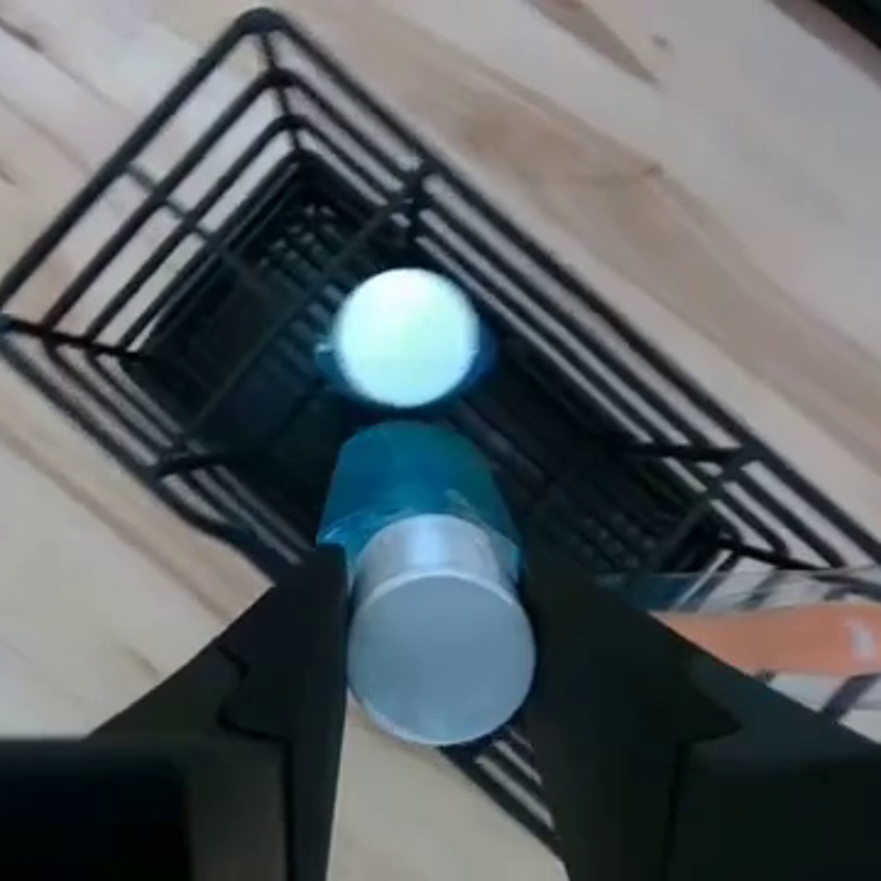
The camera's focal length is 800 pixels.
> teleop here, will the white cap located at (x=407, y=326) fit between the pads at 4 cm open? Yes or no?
yes
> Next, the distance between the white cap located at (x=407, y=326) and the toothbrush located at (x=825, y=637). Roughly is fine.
about 8 cm
